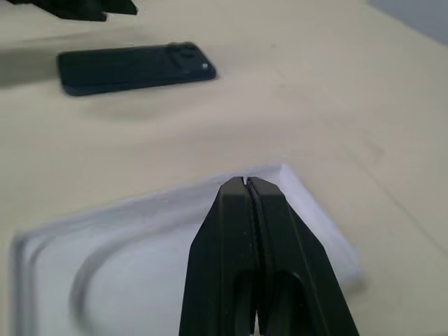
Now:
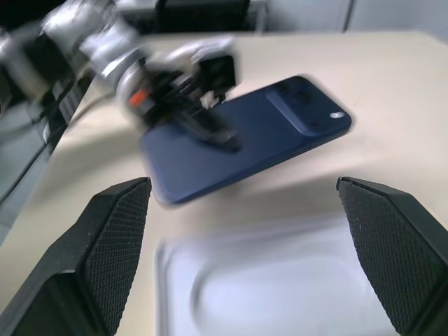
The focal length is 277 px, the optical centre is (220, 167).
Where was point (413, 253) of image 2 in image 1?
on the gripper
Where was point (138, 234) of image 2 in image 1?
on the gripper
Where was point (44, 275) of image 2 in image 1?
on the gripper
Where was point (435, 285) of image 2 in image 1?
on the gripper
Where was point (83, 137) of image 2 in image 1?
out of view
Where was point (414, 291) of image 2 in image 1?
on the gripper
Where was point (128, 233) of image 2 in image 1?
on the gripper
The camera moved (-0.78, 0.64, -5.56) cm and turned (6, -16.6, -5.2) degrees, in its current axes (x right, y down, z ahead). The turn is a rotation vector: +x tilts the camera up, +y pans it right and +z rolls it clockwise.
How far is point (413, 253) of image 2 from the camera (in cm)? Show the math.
In image 1: it moves with the camera, so can't triangulate
Estimated depth ≈ 6.3 cm
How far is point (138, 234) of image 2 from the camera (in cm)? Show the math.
In image 1: it moves with the camera, so can't triangulate
Estimated depth ≈ 8.6 cm
